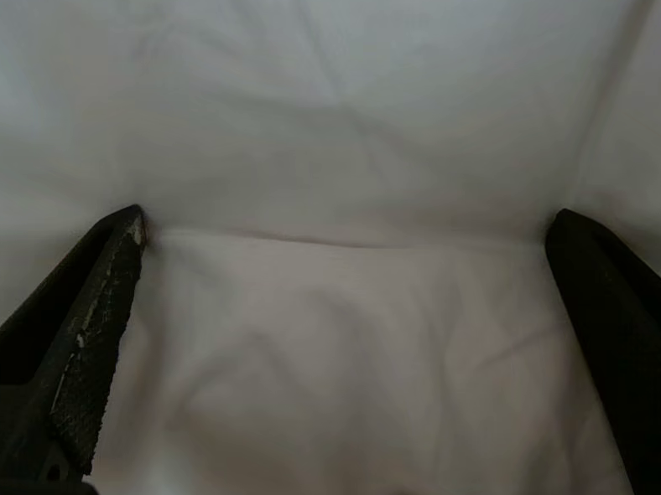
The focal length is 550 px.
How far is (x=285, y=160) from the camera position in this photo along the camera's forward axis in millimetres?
144

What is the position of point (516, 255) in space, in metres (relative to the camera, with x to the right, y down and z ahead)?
(0.046, 0.002, 0.139)

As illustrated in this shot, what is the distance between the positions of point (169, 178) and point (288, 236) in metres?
0.034

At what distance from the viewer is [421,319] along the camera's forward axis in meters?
0.129

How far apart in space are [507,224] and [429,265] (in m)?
0.022

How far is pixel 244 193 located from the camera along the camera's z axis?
143 mm

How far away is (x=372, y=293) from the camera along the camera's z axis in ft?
0.436

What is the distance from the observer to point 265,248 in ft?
0.459

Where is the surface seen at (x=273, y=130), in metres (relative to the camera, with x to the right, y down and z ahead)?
(-0.015, -0.031, 0.143)

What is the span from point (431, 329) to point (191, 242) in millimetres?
65

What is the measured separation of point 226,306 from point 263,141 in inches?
1.75

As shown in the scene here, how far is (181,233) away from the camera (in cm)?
14.3

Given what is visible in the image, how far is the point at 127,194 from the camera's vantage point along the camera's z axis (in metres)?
0.142

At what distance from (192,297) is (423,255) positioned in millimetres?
58

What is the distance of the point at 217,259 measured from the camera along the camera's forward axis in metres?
0.139

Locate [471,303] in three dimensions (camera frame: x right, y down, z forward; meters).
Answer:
(0.034, 0.014, 0.133)

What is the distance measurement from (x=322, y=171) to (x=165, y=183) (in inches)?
1.61

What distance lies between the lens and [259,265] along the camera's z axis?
0.450 feet
